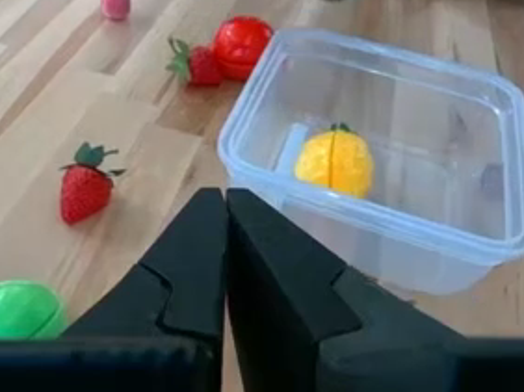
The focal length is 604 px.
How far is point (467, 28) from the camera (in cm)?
60.0
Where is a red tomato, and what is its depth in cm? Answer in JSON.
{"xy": [242, 45], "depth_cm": 48.3}
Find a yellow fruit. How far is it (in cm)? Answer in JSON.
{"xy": [335, 162], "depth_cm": 37.3}
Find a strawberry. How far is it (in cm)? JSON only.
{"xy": [188, 64], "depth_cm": 49.6}
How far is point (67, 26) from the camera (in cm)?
55.0
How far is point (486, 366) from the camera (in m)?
0.04
